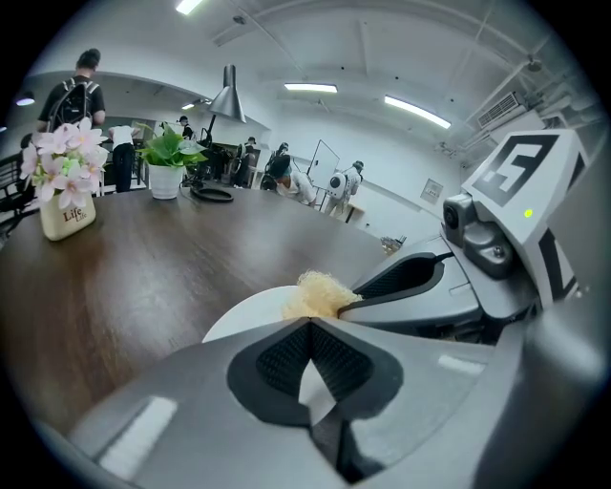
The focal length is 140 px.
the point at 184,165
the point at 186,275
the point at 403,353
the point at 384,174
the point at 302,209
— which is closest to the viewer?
the point at 403,353

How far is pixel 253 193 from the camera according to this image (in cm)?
69.5

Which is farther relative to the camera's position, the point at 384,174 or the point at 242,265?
the point at 384,174

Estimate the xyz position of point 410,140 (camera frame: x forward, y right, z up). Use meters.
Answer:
(2.623, 2.569, 2.610)

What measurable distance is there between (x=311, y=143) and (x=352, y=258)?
4.229 m

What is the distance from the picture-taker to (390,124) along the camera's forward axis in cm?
266.1

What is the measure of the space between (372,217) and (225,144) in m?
4.704

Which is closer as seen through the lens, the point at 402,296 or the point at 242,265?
the point at 402,296

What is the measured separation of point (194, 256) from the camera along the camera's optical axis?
18.1 cm

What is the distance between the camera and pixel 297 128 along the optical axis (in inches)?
136.97

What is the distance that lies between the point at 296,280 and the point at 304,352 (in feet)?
0.439

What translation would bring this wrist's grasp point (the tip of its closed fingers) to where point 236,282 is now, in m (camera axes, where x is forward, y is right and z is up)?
(0.064, -0.100, 0.007)

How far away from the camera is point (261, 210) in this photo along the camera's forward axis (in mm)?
476

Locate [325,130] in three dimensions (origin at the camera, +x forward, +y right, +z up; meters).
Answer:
(3.265, 0.490, 3.138)

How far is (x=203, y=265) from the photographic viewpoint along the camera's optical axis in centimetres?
17.5

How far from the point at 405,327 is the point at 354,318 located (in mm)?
37

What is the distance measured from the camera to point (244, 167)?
11.130 feet

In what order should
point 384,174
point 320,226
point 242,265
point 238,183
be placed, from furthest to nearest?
point 238,183 > point 384,174 > point 320,226 > point 242,265

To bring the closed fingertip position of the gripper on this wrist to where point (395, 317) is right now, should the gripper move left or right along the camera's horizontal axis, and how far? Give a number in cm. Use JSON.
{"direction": "right", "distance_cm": 4.5}

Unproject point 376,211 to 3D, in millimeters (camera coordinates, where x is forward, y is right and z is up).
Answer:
(3476, 1808, 904)

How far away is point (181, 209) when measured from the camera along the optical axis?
0.937 ft

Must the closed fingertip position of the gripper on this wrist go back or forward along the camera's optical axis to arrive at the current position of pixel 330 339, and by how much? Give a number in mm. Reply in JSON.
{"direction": "back", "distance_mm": 32}

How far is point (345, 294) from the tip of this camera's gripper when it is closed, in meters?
0.027

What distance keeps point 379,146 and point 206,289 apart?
4254 mm

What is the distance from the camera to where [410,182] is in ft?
9.661

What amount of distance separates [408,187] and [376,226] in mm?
1290
